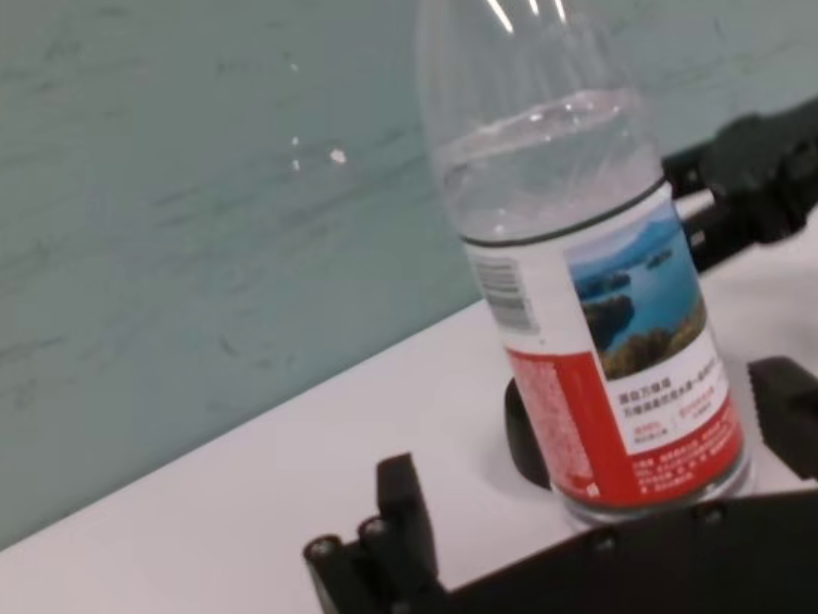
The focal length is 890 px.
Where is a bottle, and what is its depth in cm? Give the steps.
Pixel: (556, 191)
Endpoints: (457, 230), (660, 164)
Size in pixels = sqrt((660 - 457)**2 + (230 - 164)**2) = 213 px
Physical size ~ 5.9 cm
Depth = focal length * physical size / size in pixels = 890 * 5.9 / 213 = 24.7 cm
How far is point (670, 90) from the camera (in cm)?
62.3
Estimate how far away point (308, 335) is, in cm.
54.3
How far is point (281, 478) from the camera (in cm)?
45.1
